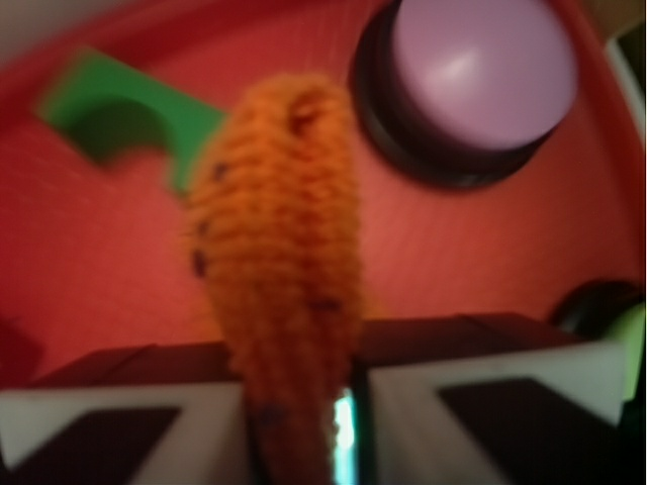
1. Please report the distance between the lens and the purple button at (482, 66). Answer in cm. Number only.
10.4
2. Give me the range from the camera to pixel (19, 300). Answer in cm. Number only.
12.5
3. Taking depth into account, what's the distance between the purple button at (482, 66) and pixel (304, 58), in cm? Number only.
6.9
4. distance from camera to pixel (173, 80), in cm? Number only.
13.1
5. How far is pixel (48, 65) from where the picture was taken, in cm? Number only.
11.5
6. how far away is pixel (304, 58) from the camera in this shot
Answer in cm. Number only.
13.6
